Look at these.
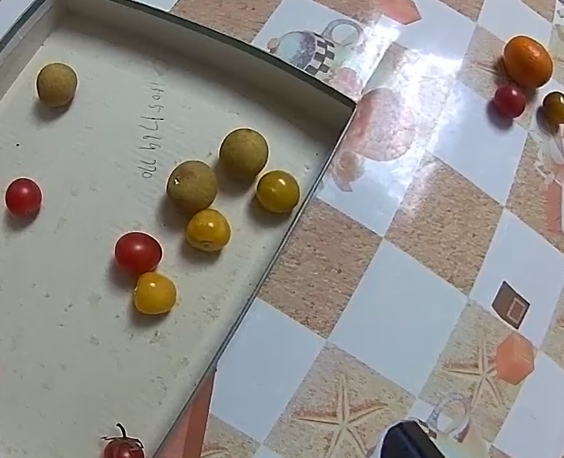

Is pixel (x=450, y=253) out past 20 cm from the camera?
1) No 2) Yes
2)
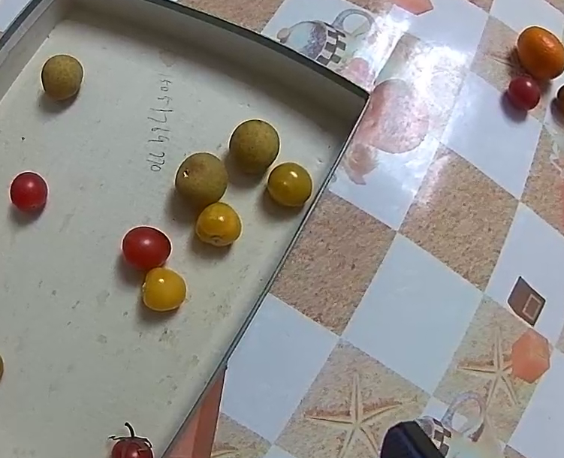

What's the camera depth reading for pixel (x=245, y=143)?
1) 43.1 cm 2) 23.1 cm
2)
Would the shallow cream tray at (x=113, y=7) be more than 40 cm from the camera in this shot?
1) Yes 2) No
2)
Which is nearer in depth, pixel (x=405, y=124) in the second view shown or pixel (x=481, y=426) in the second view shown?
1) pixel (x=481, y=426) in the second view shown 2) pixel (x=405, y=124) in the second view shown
1)
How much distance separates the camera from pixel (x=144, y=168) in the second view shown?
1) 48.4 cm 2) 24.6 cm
2)
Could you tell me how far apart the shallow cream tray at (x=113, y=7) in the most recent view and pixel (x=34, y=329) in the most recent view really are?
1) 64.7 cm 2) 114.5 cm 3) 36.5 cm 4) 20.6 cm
4)
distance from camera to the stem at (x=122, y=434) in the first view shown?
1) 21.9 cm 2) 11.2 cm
1)
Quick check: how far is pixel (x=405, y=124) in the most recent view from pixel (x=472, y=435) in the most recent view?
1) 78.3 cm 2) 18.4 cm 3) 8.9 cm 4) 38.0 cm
2)
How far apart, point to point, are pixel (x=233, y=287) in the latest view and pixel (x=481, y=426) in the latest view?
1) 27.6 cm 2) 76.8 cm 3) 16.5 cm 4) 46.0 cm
3)
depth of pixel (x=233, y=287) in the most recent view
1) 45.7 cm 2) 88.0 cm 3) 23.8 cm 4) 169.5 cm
3)
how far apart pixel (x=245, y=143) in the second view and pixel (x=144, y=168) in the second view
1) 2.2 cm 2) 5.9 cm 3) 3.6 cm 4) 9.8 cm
2)
